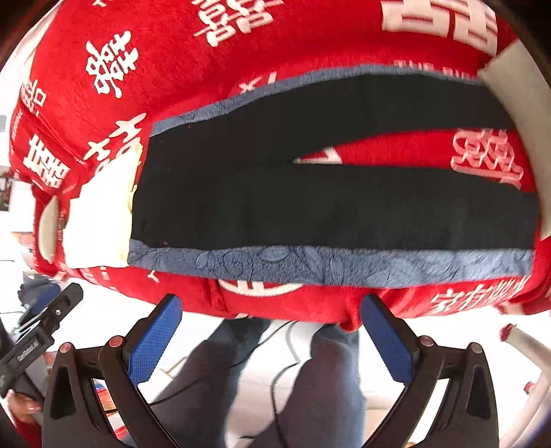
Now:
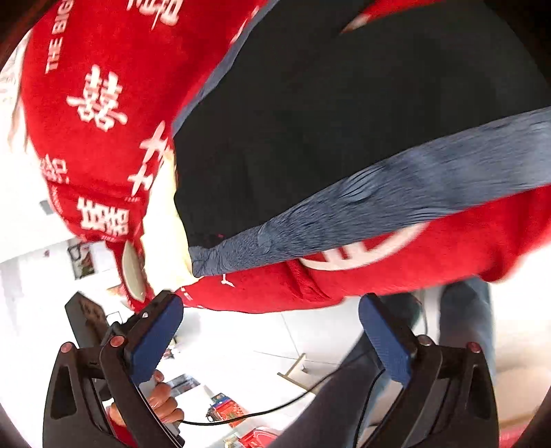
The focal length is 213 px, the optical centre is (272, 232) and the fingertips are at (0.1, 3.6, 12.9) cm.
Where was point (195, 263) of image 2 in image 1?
[131, 253]
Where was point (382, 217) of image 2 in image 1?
[279, 274]
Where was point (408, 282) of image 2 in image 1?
[286, 314]
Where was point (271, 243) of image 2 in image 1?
[205, 264]
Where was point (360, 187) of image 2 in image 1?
[273, 255]
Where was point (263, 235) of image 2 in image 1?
[203, 257]
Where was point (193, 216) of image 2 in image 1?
[146, 220]
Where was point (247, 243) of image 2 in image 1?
[188, 257]
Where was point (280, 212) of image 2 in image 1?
[219, 248]
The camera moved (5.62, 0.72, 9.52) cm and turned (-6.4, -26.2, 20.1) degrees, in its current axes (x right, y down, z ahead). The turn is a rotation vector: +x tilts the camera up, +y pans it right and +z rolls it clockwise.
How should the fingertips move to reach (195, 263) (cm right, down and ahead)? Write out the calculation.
Same point in image 1: (131, 253)
Lens distortion: too large to triangulate
Depth ≈ 32.0 cm
Right of the camera ≈ -12.2 cm
Down from the camera ≈ 4.9 cm
From the fingertips = (right, down, depth) - fingertips = (-12.2, 4.9, 32.0) - (0.1, 3.6, 12.9) = (-12.3, 1.3, 19.1) cm
If I closed now, would that point be between the fingertips? no
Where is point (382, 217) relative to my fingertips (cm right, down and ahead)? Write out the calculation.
Same point in image 1: (279, 274)
Lens distortion: too large to triangulate
Depth ≈ 11.8 cm
Right of the camera ≈ 6.8 cm
Down from the camera ≈ -0.9 cm
From the fingertips = (right, down, depth) - fingertips = (6.8, -0.9, 11.8) - (0.1, 3.6, 12.9) = (6.7, -4.5, -1.1) cm
If I closed now, would that point be between the fingertips? no
